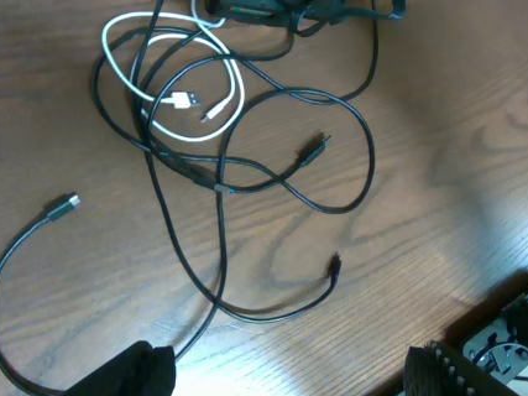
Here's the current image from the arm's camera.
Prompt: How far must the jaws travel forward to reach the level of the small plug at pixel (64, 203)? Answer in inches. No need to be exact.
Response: 9 in.

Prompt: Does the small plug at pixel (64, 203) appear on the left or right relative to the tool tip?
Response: Left.

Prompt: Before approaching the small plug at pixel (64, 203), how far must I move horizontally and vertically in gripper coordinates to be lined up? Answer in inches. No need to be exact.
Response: Left: 7 in, down: 2 in.

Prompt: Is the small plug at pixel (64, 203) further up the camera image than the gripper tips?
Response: Yes.

